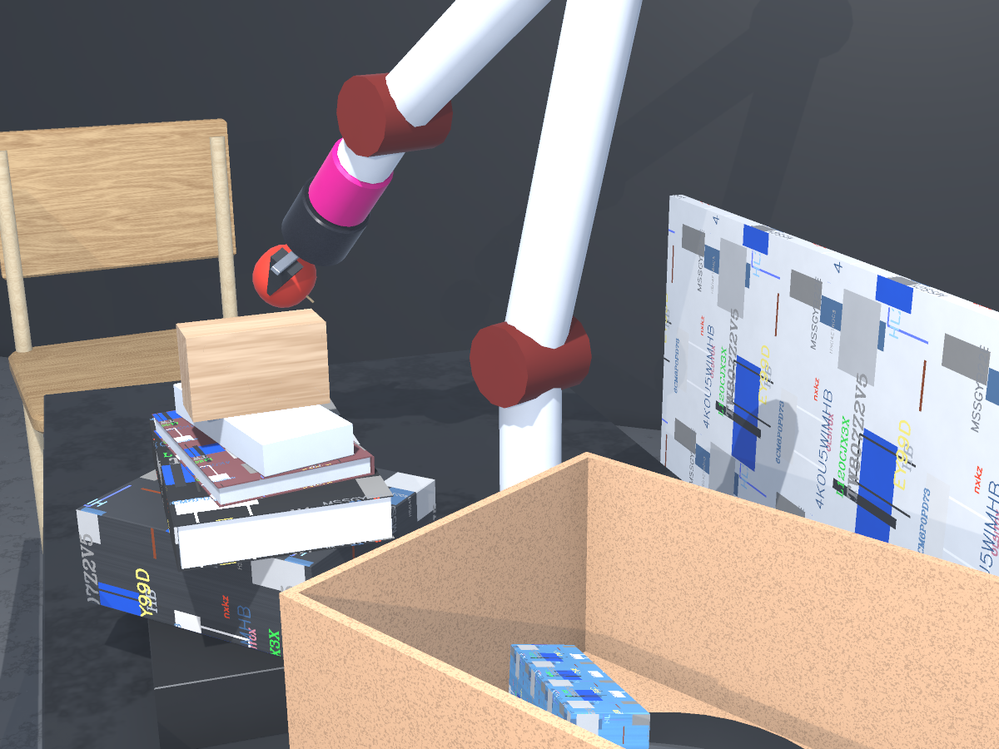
Of the two, the box at pixel x=577, y=692 and the spot at x=305, y=476, the one nearest the camera is the box at pixel x=577, y=692.
Of the two, the spot at x=883, y=118 and the block at pixel x=253, y=364, the one nearest the camera is the block at pixel x=253, y=364.
Of the two, the spot at x=238, y=379 and the spot at x=305, y=602, the one nearest the camera is the spot at x=305, y=602.
